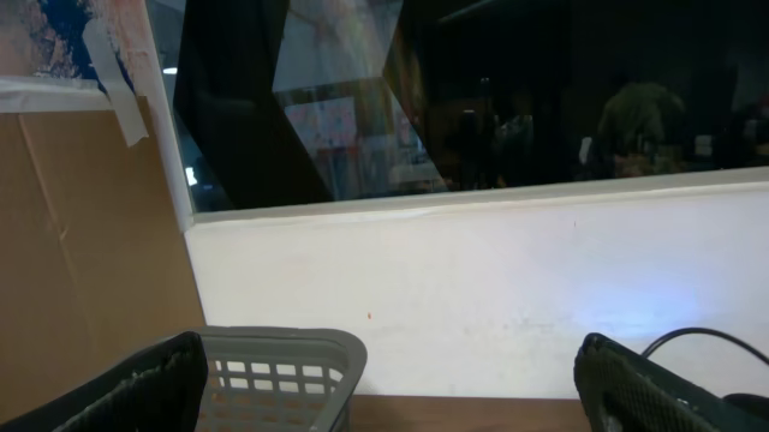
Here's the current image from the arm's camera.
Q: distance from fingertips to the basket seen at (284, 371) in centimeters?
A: 41.9
